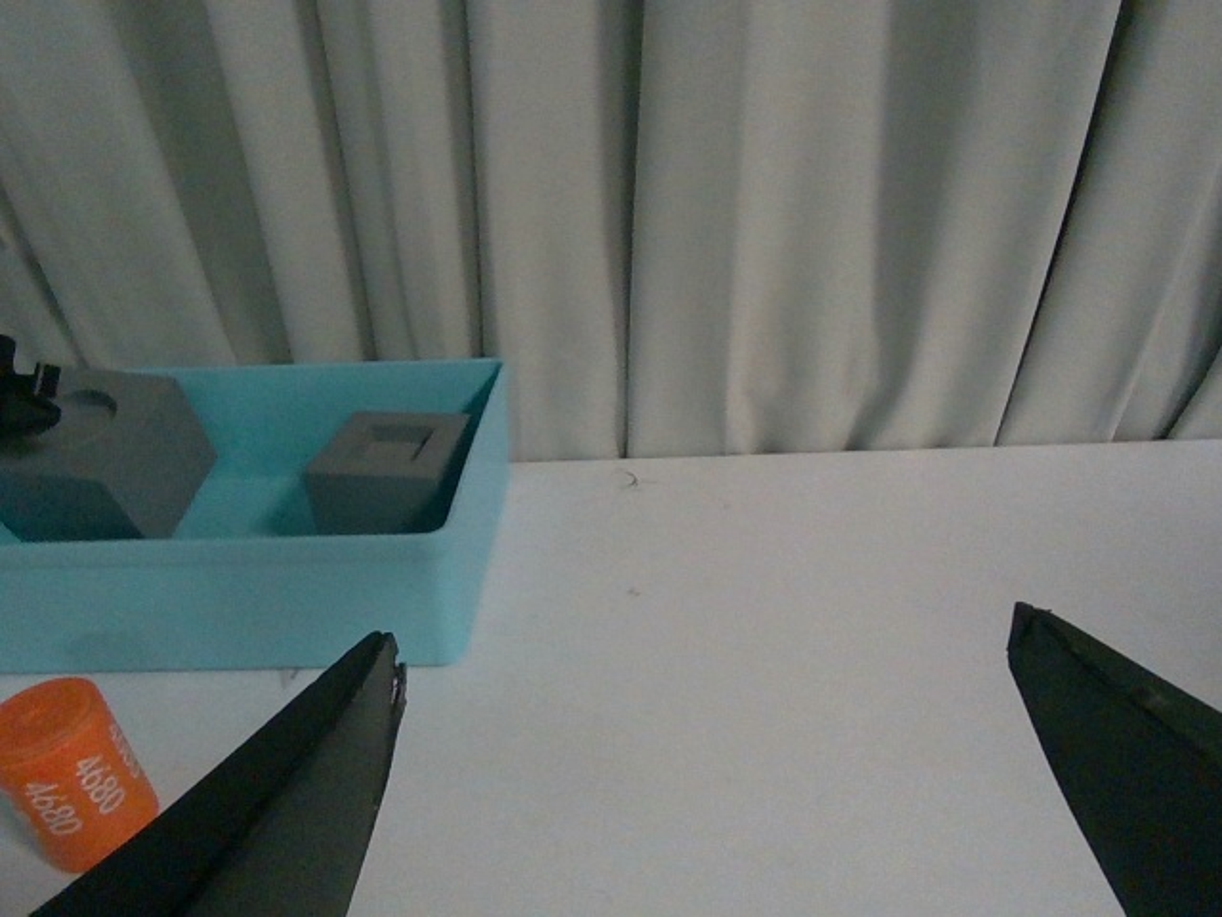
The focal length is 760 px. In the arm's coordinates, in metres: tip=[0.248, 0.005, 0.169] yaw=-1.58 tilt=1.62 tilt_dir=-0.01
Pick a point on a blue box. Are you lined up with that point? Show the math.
Blue box: at (107, 602)
Spot straight below the gripper: below the picture
Offset right in the picture ≈ -0.296 m
Offset up in the picture ≈ 0.257 m
Picture right, in the arm's axes = (cos(yaw), sin(yaw)) = (cos(-1.58), sin(-1.58)) = (-0.009, -1.000)
Picture up, in the arm's axes = (-sin(yaw), cos(yaw)) = (1.000, -0.009)
Move = offset right × picture right + offset up × picture up = -0.296 × (-0.009, -1.000) + 0.257 × (1.000, -0.009) = (0.260, 0.294) m
New position = tip + move = (0.248, 0.005) + (0.260, 0.294) = (0.508, 0.299) m
Length of the move = √(0.260² + 0.294²) = 0.392 m
Lined up (within 0.02 m)? 0.392 ≥ 0.02, so no
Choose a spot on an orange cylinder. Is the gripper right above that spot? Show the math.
Orange cylinder: at (73, 778)
Spot straight below the gripper: below the picture
Offset right in the picture ≈ -0.244 m
Offset up in the picture ≈ 0.144 m
Picture right, in the arm's axes = (cos(yaw), sin(yaw)) = (cos(-1.58), sin(-1.58)) = (-0.009, -1.000)
Picture up, in the arm's axes = (-sin(yaw), cos(yaw)) = (1.000, -0.009)
Move = offset right × picture right + offset up × picture up = -0.244 × (-0.009, -1.000) + 0.144 × (1.000, -0.009) = (0.146, 0.243) m
New position = tip + move = (0.248, 0.005) + (0.146, 0.243) = (0.394, 0.248) m
Length of the move = √(0.146² + 0.243²) = 0.283 m
Lined up (within 0.02 m)? 0.283 ≥ 0.02, so no
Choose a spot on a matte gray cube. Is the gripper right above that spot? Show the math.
Matte gray cube: at (375, 482)
Spot straight below the gripper: below the picture
Offset right in the picture ≈ -0.165 m
Offset up in the picture ≈ 0.344 m
Picture right, in the arm's axes = (cos(yaw), sin(yaw)) = (cos(-1.58), sin(-1.58)) = (-0.009, -1.000)
Picture up, in the arm's axes = (-sin(yaw), cos(yaw)) = (1.000, -0.009)
Move = offset right × picture right + offset up × picture up = -0.165 × (-0.009, -1.000) + 0.344 × (1.000, -0.009) = (0.345, 0.162) m
New position = tip + move = (0.248, 0.005) + (0.345, 0.162) = (0.593, 0.167) m
Length of the move = √(0.345² + 0.162²) = 0.381 m
Lined up (within 0.02 m)? 0.381 ≥ 0.02, so no
